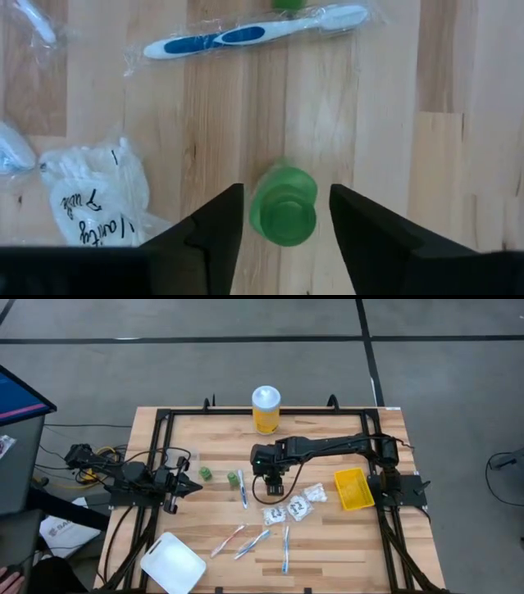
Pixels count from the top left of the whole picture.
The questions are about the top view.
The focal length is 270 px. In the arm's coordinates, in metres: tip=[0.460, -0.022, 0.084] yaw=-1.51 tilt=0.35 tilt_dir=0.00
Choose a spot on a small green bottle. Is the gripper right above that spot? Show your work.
Small green bottle: pixel (284, 208)
Going straight down, the gripper lands at: (288, 193)
Offset right in the image: about -0.002 m
Offset up in the image: about -0.005 m
Image right, in the arm's axes = (cos(yaw), sin(yaw)) = (cos(-1.51), sin(-1.51)) = (0.061, -0.998)
Image up, in the arm's axes = (-sin(yaw), cos(yaw)) = (0.998, 0.061)
Move = offset right * image right + offset up * image up = -0.002 * (0.061, -0.998) + (-0.005) * (0.998, 0.061) = (-0.005, 0.002) m
Target = tip + move = (0.460, -0.022) + (-0.005, 0.002) = (0.455, -0.020) m
Distance to move = sqrt((-0.005)^2 + 0.002^2) = 0.005 m
Lined up (within 0.02 m)? 0.005 < 0.02, so yes
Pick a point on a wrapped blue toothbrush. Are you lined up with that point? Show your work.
Wrapped blue toothbrush: pixel (254, 32)
Going straight down, the gripper lands at: (288, 193)
Offset right in the image: about -0.015 m
Offset up in the image: about 0.100 m
Image right, in the arm's axes = (cos(yaw), sin(yaw)) = (cos(-1.51), sin(-1.51)) = (0.061, -0.998)
Image up, in the arm's axes = (-sin(yaw), cos(yaw)) = (0.998, 0.061)
Move = offset right * image right + offset up * image up = -0.015 * (0.061, -0.998) + 0.100 * (0.998, 0.061) = (0.099, 0.021) m
Target = tip + move = (0.460, -0.022) + (0.099, 0.021) = (0.559, -0.001) m
Distance to move = sqrt(0.099^2 + 0.021^2) = 0.101 m
Lined up (within 0.02 m)? 0.101 >= 0.02, so no
